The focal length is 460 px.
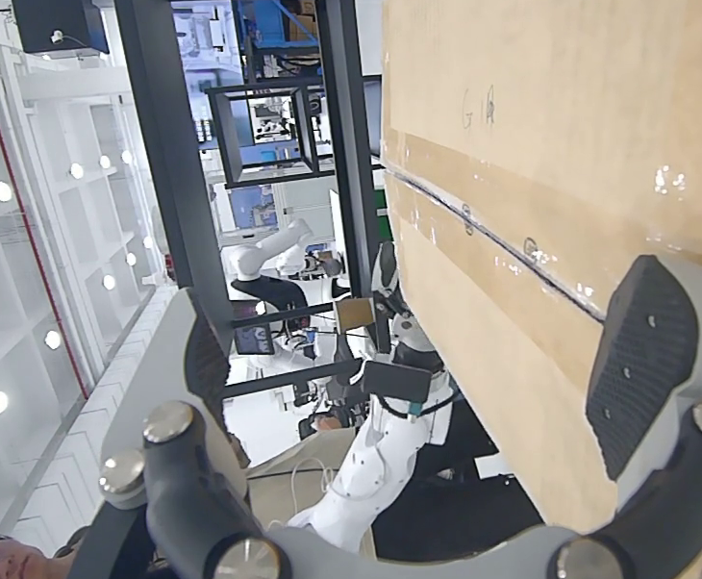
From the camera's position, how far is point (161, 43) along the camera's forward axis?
2.901 ft

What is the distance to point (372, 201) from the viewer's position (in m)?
0.855

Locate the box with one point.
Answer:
[631,97]

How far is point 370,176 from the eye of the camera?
0.836m

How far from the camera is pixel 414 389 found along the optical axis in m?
0.435

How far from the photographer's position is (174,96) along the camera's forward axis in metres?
0.940
